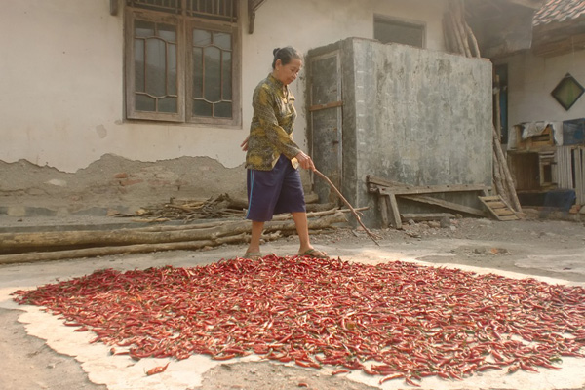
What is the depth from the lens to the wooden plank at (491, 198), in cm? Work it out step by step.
Opposite edges: (480, 199), (500, 197)
Real span across the view: about 32.8 cm
Apparent span = sqrt((500 - 480)^2 + (199 - 197)^2) = 20 px
Focal length: about 540 px
Distance from the camera = focal length * real span / apparent span = 540 * 32.8 / 20 = 885.6 cm
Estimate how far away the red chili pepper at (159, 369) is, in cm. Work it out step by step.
Opposite edges: (145, 373), (168, 366)
Real span across the view: about 9.1 cm
Apparent span = sqrt((168 - 145)^2 + (373 - 366)^2) = 24 px
Distance from the camera = focal length * real span / apparent span = 540 * 9.1 / 24 = 204.8 cm
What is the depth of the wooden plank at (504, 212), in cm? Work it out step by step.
Opposite edges: (493, 212), (515, 212)
Real span across the view: about 34.7 cm
Apparent span = 515 - 493 = 22 px
Distance from the camera = focal length * real span / apparent span = 540 * 34.7 / 22 = 851.7 cm
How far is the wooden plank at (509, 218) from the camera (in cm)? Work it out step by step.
Opposite edges: (498, 219), (517, 217)
Real span across the view: about 30.4 cm
Apparent span = sqrt((517 - 498)^2 + (219 - 217)^2) = 19 px
Distance from the camera = focal length * real span / apparent span = 540 * 30.4 / 19 = 864.0 cm
